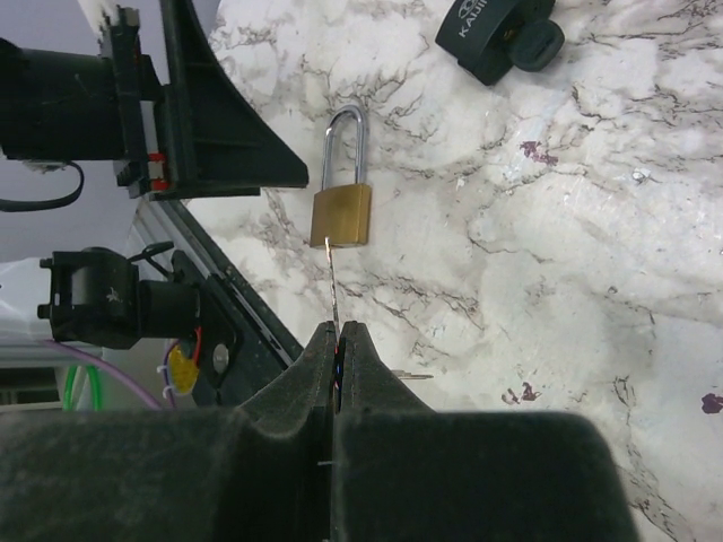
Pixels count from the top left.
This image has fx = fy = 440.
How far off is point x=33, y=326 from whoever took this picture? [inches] 14.9 in.
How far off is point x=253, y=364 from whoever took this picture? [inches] 16.7 in.
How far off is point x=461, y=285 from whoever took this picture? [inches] 10.7 in.
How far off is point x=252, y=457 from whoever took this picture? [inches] 1.7 in.
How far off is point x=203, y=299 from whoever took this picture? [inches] 19.2 in.
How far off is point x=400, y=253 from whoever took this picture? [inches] 12.2 in.
